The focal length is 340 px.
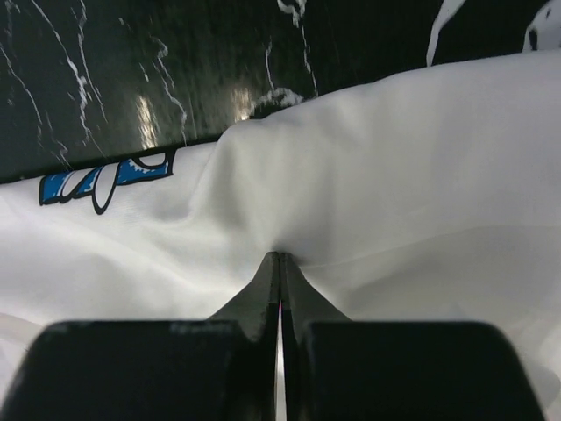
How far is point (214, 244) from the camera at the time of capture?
145 mm

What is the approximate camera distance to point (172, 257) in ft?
0.510

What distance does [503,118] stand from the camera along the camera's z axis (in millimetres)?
106

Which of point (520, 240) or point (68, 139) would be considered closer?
point (520, 240)

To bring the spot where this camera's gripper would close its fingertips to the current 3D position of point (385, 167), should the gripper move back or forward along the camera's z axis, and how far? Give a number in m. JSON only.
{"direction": "back", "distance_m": 0.029}

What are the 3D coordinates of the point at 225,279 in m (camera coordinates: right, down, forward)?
(-0.026, 0.029, 0.154)

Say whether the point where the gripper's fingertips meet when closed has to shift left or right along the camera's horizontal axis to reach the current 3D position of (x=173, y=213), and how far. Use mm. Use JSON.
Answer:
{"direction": "left", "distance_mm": 44}

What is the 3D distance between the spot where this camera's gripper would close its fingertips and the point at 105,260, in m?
0.090

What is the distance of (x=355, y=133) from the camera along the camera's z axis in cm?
11.6

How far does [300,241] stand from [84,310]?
0.131 meters

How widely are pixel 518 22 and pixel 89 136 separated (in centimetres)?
15.7

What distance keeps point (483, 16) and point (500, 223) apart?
68 millimetres

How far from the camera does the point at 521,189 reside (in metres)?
0.114

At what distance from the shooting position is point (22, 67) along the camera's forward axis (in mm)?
136

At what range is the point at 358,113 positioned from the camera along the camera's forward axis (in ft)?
0.369

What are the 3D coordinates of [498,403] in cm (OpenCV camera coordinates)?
(1.8, 1.6, 2.9)

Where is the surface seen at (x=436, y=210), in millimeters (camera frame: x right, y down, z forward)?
(55, -1, 124)

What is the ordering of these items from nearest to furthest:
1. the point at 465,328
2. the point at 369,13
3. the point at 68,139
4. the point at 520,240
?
1. the point at 465,328
2. the point at 369,13
3. the point at 520,240
4. the point at 68,139

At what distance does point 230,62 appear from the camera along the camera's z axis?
0.381 feet

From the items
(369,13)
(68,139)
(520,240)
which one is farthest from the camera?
(68,139)

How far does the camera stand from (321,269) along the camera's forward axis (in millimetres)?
143

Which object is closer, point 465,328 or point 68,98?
point 465,328

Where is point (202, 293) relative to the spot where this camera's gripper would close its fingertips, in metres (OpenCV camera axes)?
(-0.038, 0.019, 0.015)

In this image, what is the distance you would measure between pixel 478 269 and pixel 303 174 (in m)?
0.076

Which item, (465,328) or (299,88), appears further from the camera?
(299,88)

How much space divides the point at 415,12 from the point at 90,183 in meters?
0.143

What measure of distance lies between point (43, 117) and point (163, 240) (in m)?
0.073
